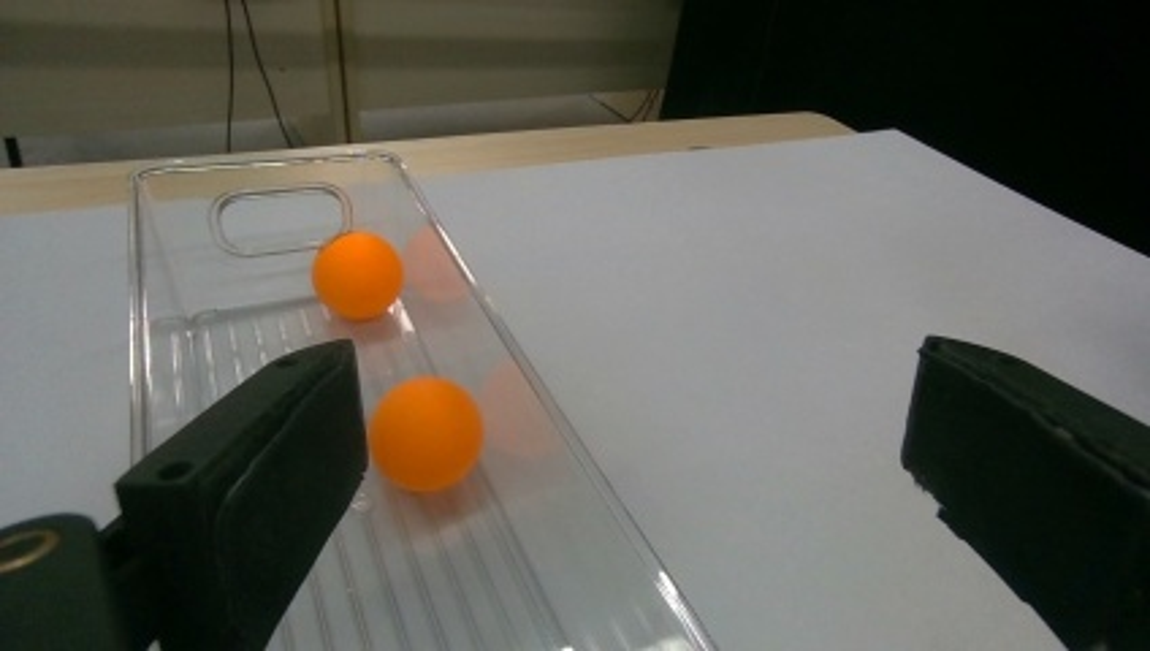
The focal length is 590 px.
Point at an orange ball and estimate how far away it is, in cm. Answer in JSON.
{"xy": [356, 267], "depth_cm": 25.7}
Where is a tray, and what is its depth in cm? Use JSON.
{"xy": [500, 562], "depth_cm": 20.5}
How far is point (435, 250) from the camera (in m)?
0.231
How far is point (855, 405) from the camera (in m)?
0.298
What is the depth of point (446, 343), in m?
0.282
